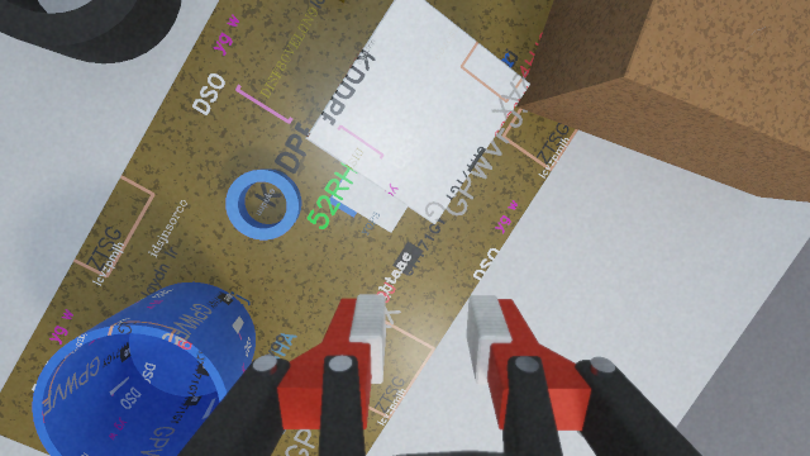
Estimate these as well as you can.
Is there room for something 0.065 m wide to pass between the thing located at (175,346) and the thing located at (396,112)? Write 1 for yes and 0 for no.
1
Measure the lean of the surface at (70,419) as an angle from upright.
about 2 degrees
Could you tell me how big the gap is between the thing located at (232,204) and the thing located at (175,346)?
about 0.048 m
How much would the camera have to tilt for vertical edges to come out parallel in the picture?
about 78 degrees
